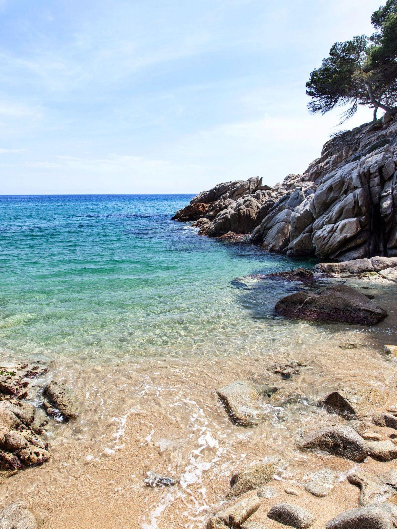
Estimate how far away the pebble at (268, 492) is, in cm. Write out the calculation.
Edge pixels: (256, 492), (277, 492)
True size: about 30.7 cm
Apparent size = 277 - 256 = 21 px
Focal length: about 330 px
Distance = focal length * true size / apparent size = 330 * 30.7 / 21 = 482.4 cm
